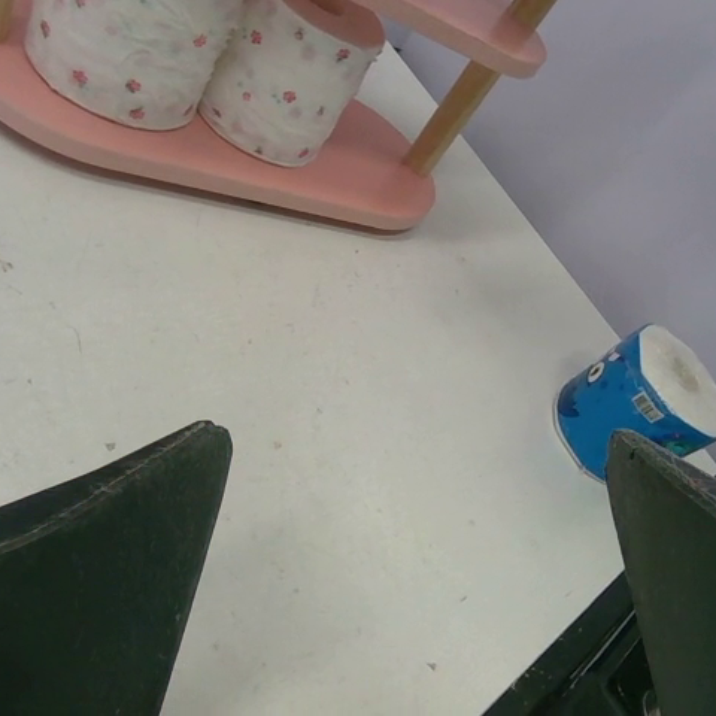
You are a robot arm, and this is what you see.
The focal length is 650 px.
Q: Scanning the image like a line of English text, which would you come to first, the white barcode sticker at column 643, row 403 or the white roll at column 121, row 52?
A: the white roll
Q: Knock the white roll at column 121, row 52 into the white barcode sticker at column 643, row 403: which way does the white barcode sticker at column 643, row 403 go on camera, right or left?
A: right
